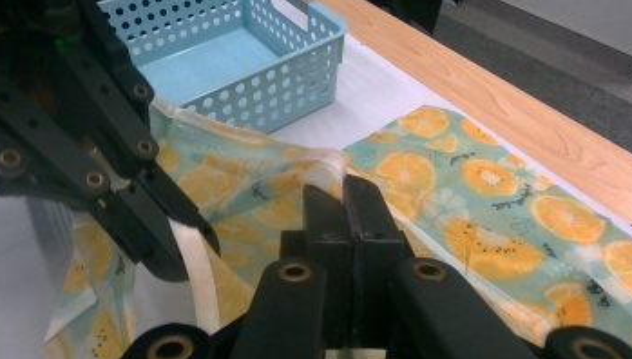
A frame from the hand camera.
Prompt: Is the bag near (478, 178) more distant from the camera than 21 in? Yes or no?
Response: no

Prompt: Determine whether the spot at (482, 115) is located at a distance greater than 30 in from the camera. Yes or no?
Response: no

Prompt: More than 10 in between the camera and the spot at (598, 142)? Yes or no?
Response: yes

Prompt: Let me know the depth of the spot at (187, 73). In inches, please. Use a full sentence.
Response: The distance from the camera to the spot at (187, 73) comes out to 17.8 in.

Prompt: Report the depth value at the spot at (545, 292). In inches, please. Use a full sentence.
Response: The spot at (545, 292) lies at roughly 10.4 in from the camera.

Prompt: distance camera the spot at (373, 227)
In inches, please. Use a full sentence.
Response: The z-distance from the camera to the spot at (373, 227) is 3.3 in.

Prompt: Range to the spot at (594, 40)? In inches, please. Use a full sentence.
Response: From the lens, the spot at (594, 40) is about 56.1 in away.

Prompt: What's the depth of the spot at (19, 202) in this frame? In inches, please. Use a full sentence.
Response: From the look of it, the spot at (19, 202) is 13.5 in from the camera.

